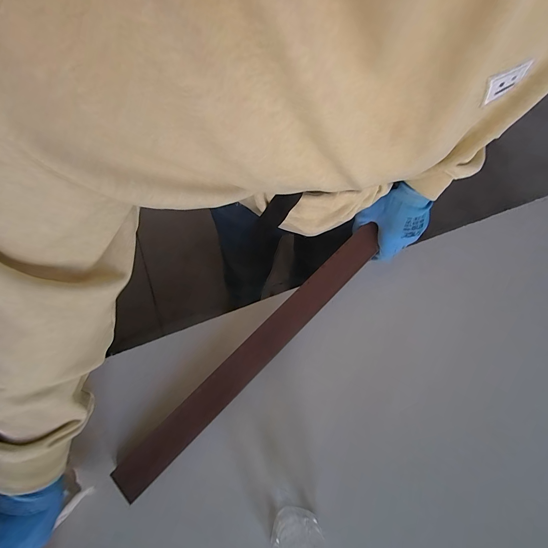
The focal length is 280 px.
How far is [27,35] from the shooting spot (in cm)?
12.3

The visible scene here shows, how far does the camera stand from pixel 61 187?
0.581 ft

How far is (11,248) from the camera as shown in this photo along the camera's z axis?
199 mm

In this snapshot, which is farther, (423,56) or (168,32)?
(423,56)

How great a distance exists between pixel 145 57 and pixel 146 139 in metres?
0.051

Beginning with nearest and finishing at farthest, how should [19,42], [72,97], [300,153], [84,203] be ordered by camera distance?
1. [19,42]
2. [72,97]
3. [84,203]
4. [300,153]

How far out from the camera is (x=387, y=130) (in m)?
0.221

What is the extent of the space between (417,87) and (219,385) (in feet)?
1.321

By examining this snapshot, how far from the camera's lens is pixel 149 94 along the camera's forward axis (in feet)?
0.518

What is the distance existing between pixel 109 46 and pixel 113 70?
1.1cm

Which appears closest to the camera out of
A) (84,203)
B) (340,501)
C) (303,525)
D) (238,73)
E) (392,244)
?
(238,73)

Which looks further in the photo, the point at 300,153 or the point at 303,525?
the point at 303,525

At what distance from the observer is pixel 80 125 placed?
0.523 ft

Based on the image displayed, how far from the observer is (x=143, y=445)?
1.293 feet

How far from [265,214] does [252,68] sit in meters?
0.238

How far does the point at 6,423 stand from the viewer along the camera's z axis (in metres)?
0.263

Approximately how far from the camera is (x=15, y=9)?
116mm

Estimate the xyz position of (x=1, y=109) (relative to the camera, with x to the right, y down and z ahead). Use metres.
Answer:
(-0.130, -0.079, 0.134)

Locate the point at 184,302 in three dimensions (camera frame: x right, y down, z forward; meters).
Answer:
(-0.393, 0.126, 1.230)

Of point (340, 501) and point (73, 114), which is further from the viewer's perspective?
point (340, 501)

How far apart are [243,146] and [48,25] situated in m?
0.110

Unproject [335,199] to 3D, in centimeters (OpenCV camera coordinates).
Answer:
(8.4, -10.2, 38.3)

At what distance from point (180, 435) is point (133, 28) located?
0.437 meters
